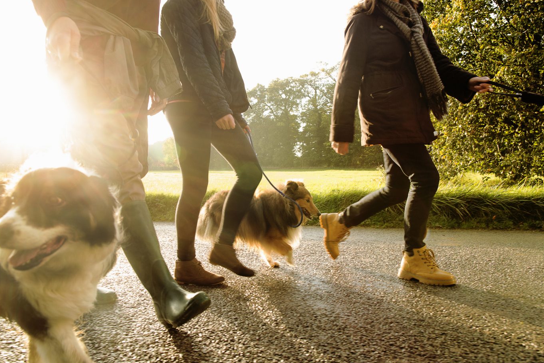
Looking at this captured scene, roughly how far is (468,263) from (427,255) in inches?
41.3

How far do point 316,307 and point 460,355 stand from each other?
98cm

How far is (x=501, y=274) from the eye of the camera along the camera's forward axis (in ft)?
11.1

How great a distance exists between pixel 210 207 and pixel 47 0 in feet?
9.49

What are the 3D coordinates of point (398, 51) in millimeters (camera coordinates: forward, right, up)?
(3107, 1094, 1126)

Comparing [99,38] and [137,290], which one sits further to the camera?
[137,290]

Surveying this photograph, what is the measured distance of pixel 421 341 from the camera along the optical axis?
196 cm

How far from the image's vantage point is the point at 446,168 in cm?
983

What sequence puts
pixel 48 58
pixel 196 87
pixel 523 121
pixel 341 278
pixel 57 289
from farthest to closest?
pixel 523 121 → pixel 341 278 → pixel 196 87 → pixel 48 58 → pixel 57 289

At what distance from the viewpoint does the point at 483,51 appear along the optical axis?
9.43m

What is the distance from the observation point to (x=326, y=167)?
37910 mm

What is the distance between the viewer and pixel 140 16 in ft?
7.23

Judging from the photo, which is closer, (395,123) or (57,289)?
(57,289)

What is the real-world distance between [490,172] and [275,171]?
80.5ft

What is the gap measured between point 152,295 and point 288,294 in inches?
51.0

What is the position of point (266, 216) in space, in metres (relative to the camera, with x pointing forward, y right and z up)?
(4.35, -0.06, -0.42)

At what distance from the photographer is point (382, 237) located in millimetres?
5575

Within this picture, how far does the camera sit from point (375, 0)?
10.4ft

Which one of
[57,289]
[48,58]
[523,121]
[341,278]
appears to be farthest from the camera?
[523,121]

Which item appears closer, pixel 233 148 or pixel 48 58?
pixel 48 58

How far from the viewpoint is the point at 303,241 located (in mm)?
5378

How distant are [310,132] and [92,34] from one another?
40557mm

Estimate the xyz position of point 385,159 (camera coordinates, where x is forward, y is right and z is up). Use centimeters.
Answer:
(343, 109, 21)
